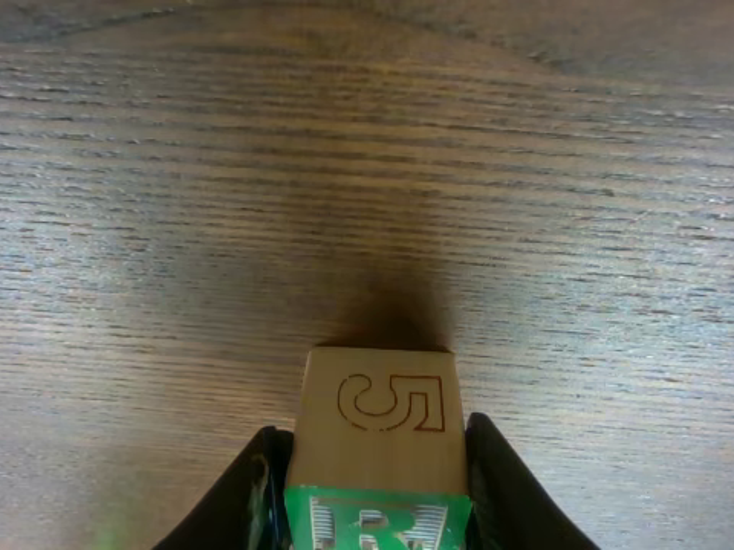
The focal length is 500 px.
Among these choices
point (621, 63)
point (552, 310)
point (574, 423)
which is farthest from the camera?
point (574, 423)

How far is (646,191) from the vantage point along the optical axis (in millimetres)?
78

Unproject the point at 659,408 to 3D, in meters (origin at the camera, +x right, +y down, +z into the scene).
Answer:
(0.064, 0.029, 0.109)

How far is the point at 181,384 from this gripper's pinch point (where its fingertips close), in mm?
45

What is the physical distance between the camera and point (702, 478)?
124 millimetres

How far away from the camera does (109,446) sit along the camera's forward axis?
130 mm

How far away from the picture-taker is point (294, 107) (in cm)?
7.3

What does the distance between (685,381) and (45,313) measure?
13.4cm

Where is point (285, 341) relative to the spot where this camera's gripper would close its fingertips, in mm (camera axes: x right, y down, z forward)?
(-15, -20, 7)

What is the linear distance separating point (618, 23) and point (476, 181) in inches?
1.08

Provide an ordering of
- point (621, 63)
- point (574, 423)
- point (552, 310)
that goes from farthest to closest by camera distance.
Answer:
point (574, 423)
point (552, 310)
point (621, 63)

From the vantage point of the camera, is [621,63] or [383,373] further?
[383,373]

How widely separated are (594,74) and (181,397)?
105 millimetres

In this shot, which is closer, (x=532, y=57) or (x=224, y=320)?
(x=532, y=57)

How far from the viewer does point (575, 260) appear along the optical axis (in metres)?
0.086

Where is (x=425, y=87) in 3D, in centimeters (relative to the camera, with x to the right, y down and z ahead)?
(0.8, -2.6, 7.0)

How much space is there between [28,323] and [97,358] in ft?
0.051

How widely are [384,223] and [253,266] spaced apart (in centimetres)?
2.6

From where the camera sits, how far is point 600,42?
65 mm

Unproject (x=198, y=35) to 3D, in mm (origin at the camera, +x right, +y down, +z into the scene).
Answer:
(-23, -33, 68)

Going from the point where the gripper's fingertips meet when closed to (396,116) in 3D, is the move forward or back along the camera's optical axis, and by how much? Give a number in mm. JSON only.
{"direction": "back", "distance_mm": 23}

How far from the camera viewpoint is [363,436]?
85 millimetres

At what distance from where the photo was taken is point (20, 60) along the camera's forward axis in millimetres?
71

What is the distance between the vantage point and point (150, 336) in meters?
0.104

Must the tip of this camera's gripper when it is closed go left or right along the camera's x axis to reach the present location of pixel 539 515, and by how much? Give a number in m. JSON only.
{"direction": "right", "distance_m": 0.024}
